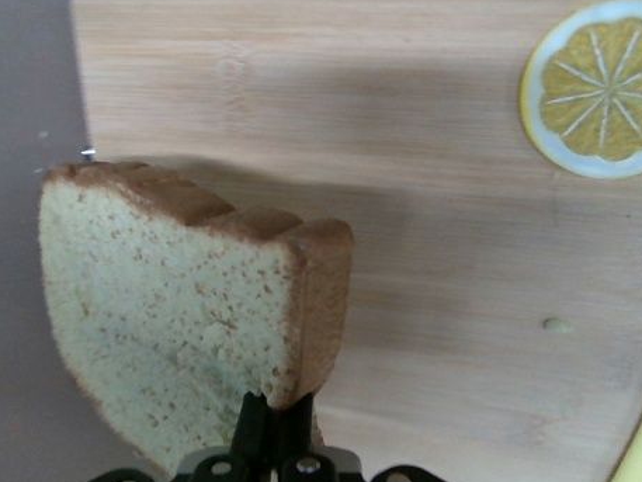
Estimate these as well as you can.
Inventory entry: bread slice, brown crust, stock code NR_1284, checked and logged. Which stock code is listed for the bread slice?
The bread slice is listed under stock code NR_1284.

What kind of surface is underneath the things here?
A light wood-grain surface

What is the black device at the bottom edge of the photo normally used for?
Gripping and holding things

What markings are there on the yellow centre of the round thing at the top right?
White lines radiating from the middle

Give the range difference of the spot at <500, 65> relative to the spot at <266, 285>.
45 millimetres

